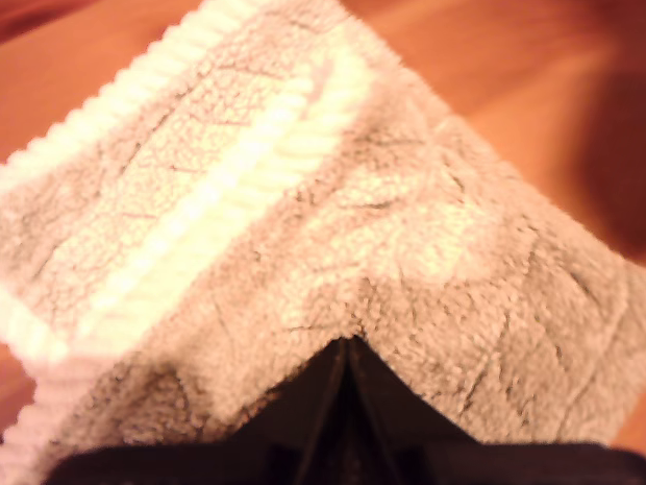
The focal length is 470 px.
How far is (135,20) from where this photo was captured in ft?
0.469

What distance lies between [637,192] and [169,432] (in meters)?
0.153

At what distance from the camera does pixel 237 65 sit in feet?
0.449

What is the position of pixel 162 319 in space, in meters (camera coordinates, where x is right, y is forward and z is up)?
(-0.042, 0.123, -0.020)

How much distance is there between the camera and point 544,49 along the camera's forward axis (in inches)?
5.97

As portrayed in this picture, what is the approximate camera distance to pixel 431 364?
12.9 centimetres

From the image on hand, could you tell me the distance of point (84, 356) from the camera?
0.399ft

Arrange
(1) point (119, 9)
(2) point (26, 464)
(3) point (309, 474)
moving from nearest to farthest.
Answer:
(3) point (309, 474) < (2) point (26, 464) < (1) point (119, 9)

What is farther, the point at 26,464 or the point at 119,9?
the point at 119,9

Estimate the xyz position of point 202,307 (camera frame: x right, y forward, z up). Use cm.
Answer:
(-3.2, 12.5, -1.7)

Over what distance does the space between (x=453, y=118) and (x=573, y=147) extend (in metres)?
0.039

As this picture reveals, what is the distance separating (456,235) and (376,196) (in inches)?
1.02

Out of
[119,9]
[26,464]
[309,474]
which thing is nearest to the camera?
[309,474]

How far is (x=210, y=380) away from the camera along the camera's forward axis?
0.408 feet

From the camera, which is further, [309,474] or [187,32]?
[187,32]

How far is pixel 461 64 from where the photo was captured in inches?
5.87

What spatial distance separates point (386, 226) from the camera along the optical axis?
13.6 centimetres

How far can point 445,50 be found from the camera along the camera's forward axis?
149 millimetres

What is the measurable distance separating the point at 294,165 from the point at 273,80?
0.085 feet

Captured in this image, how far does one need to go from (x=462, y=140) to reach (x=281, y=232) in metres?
0.062

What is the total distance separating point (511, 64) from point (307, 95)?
6.6 cm

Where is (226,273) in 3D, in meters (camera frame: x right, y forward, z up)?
(-0.026, 0.126, -0.008)
